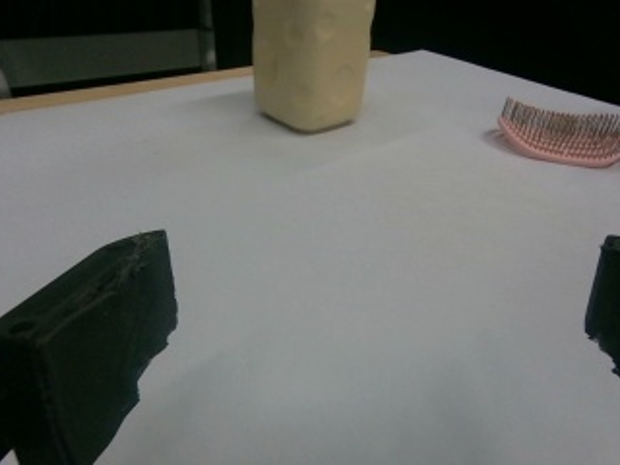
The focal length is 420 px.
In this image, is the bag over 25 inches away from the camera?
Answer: I can't find the bag in this picture.
